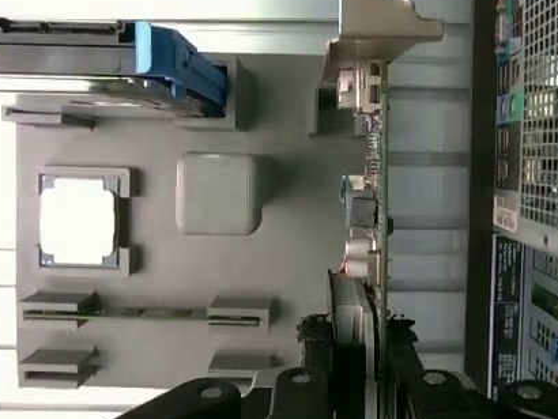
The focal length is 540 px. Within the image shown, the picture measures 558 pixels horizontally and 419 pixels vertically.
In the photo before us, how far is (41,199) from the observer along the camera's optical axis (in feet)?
1.071

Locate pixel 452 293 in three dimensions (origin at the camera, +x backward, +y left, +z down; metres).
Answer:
(-0.331, -0.109, 0.053)

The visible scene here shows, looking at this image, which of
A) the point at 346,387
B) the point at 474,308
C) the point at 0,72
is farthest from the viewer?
the point at 474,308

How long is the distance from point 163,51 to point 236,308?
178 mm

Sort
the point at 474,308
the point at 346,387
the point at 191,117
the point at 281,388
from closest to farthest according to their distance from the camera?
the point at 281,388
the point at 346,387
the point at 191,117
the point at 474,308

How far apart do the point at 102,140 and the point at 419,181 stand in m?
0.196

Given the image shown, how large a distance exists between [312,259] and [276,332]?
0.051m

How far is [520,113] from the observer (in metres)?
0.266

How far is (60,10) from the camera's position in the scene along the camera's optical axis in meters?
0.338

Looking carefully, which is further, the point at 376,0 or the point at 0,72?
the point at 0,72

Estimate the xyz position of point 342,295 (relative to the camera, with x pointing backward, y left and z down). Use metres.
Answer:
(-0.151, -0.018, 0.024)

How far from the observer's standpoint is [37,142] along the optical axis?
33.7cm

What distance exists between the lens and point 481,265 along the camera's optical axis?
1.025ft

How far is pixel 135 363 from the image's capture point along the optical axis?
13.62 inches

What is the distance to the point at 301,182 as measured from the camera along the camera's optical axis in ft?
1.077

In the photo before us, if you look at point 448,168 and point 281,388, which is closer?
point 281,388

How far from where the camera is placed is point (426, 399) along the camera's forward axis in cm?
10.0

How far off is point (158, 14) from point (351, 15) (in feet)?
0.793

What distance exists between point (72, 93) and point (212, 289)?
17.6 cm

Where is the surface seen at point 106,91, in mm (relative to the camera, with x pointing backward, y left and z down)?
(-190, 59, -41)

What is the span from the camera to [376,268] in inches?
6.00

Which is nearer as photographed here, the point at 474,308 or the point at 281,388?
the point at 281,388

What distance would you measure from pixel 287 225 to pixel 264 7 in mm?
134
